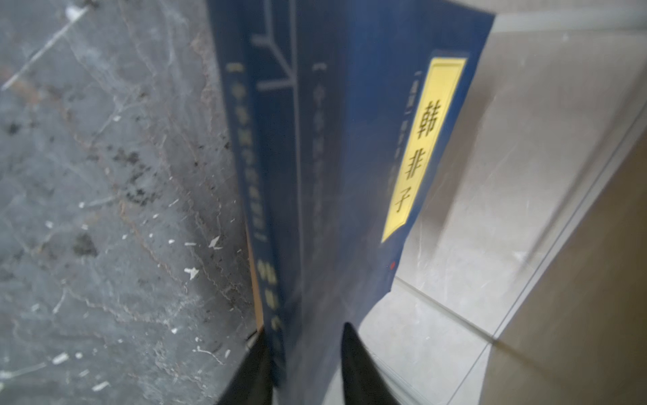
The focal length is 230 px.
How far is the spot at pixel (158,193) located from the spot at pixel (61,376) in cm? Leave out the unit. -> 11
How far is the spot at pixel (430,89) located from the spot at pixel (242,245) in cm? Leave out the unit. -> 17
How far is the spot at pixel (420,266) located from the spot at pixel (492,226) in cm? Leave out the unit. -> 15
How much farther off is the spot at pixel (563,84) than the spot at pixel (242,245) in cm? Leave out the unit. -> 7
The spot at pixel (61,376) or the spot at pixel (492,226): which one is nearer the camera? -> spot at pixel (61,376)
